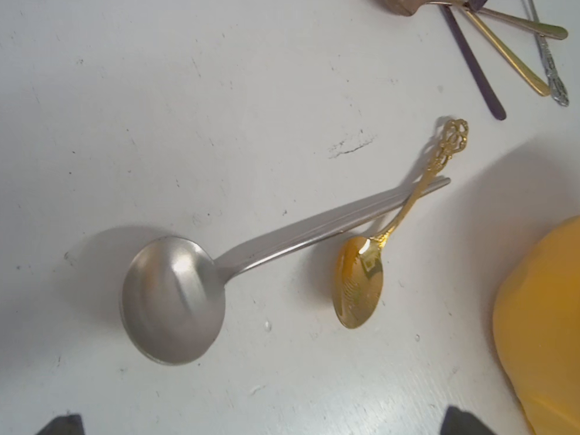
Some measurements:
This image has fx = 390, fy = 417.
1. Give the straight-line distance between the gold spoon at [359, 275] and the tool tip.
~132 millimetres
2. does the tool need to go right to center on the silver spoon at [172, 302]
No
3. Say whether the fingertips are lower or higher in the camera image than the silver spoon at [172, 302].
Lower
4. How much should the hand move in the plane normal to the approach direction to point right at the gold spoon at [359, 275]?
66 millimetres right; 43 millimetres down
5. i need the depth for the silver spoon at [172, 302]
~177 millimetres
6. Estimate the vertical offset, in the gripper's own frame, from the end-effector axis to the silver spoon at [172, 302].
33 millimetres down
